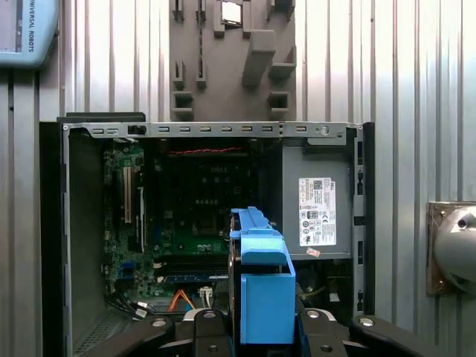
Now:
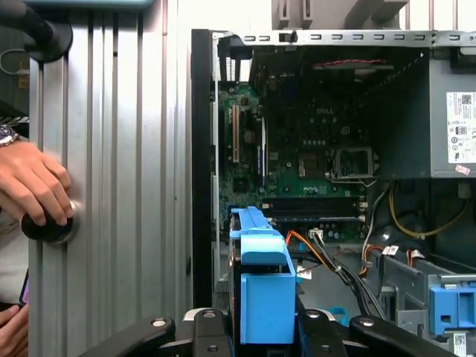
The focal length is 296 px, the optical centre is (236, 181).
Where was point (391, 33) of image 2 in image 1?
[239, 125]
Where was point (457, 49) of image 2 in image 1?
[305, 139]
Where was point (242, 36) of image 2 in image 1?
[91, 128]
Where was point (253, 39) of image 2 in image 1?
[102, 131]
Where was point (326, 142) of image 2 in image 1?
[218, 201]
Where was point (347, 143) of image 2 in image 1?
[241, 201]
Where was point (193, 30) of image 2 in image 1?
[40, 123]
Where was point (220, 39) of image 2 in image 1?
[70, 130]
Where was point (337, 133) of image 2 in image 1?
[231, 192]
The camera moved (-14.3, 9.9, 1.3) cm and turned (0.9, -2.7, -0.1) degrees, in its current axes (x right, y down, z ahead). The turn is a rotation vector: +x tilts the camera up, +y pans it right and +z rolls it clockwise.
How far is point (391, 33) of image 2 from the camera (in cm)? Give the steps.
Match in image 1: (239, 125)
Lens distortion: small
With the camera's turn undone = (239, 125) rotated by (-0.9, 2.7, 0.1) degrees = (253, 130)
Parallax in x = 253 - 391 = -138 px
Pixels from centre = 253 - 236 = 17 px
Depth = (focal length · move right - pixels from centre · move ahead) / parallax = (296 · (-14.3) - 17 · 1.3) / (-138) = (-4232.8 - 22.1) / (-138) = -4254.9 / (-138) = 30.8 cm
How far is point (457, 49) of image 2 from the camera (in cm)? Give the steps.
Match in image 1: (305, 139)
Lens distortion: small
With the camera's turn undone = (305, 139) rotated by (-0.9, 2.7, 0.1) degrees = (320, 143)
Parallax in x = 320 - 457 = -137 px
Pixels from centre = 320 - 236 = 84 px
Depth = (focal length · move right - pixels from centre · move ahead) / parallax = (296 · (-14.3) - 84 · 1.3) / (-137) = (-4232.8 - 109.2) / (-137) = -4342 / (-137) = 31.7 cm
